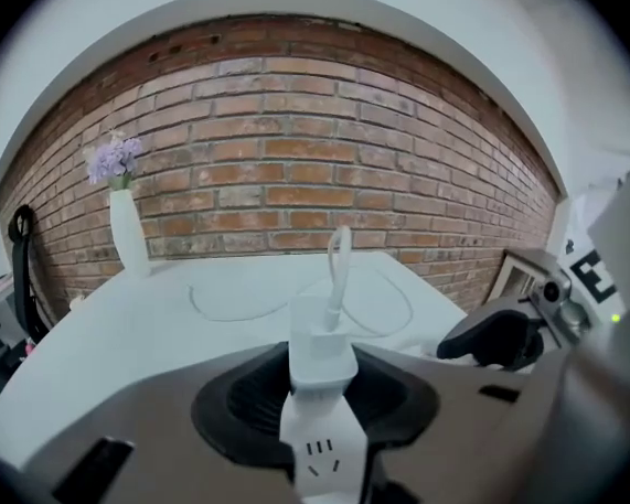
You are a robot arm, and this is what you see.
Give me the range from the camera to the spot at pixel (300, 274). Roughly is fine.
36 cm.

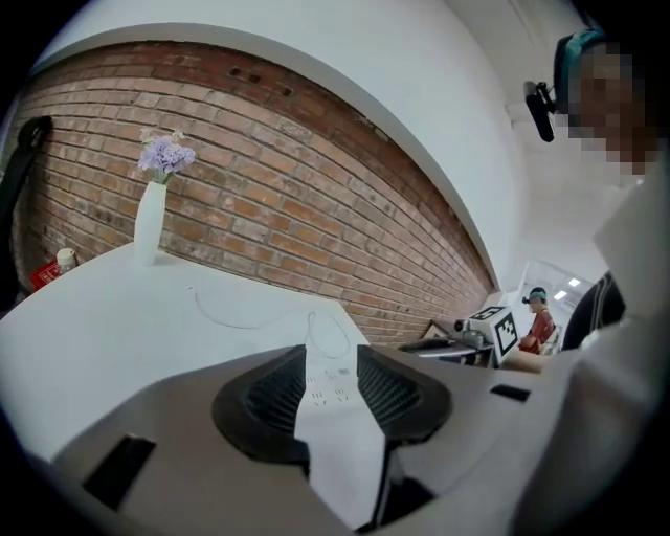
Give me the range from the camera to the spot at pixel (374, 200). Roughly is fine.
60 cm.

